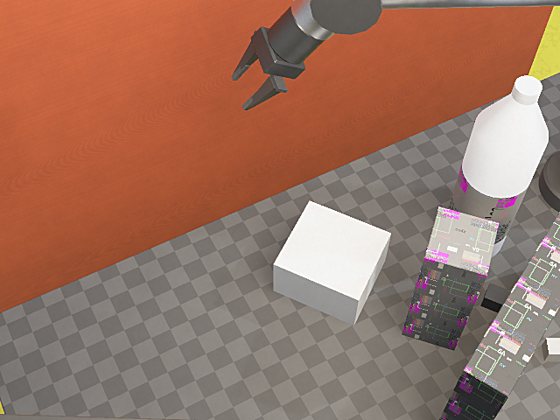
1. In this photo, does the bottle located at (502,157) lie less than 20 inches from the point the shot was taken from? (Y/N)
N
2. Please compute the straight-line distance between the bottle located at (502,157) and the cube located at (493,297). I need it in inches. Just the number.
8.7
3. How far is pixel (186,331) from where the picture was taken (inches)? Just the number.
42.3
